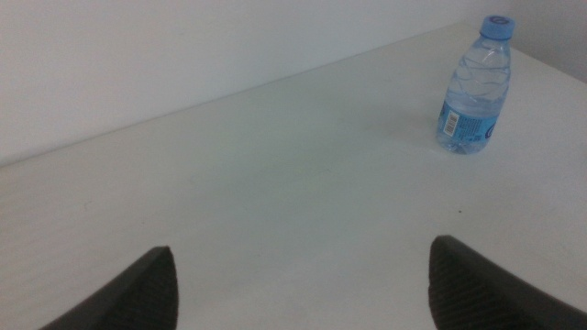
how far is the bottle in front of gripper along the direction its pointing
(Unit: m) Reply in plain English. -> In the pointing direction, the distance still to close between the jaws and the bottle is 0.365 m.
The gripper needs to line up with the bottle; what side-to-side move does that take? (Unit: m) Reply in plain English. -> Lining my fingers up with the bottle takes a sideways move of 0.199 m to the right.
